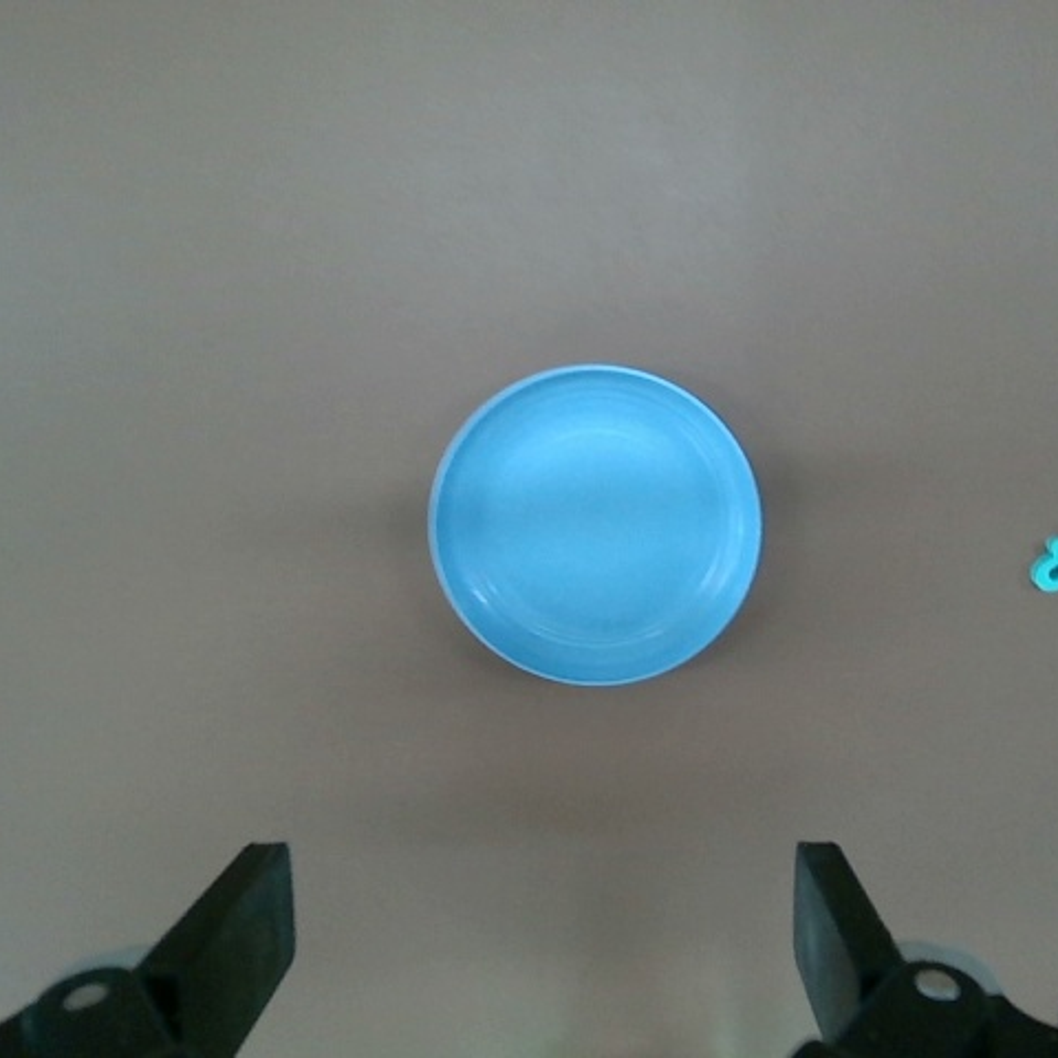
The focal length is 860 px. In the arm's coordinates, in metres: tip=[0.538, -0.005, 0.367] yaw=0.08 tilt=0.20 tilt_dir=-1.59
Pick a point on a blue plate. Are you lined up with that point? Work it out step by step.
Blue plate: pixel (596, 497)
Going straight down, the gripper lands at: (593, 467)
Offset right in the image ≈ 0.002 m
Offset up in the image ≈ -0.018 m
Image right, in the arm's axes = (cos(yaw), sin(yaw)) = (cos(0.08), sin(0.08)) = (0.997, 0.080)
Image up, in the arm's axes = (-sin(yaw), cos(yaw)) = (-0.080, 0.997)
Move = offset right × image right + offset up × image up = 0.002 × (0.997, 0.080) + (-0.018) × (-0.080, 0.997) = (0.003, -0.018) m
Goal = tip + move = (0.538, -0.005) + (0.003, -0.018) = (0.541, -0.023) m
Length of the move = √(0.003² + (-0.018)²) = 0.018 m
Lined up (within 0.02 m)? 0.018 < 0.02, so yes
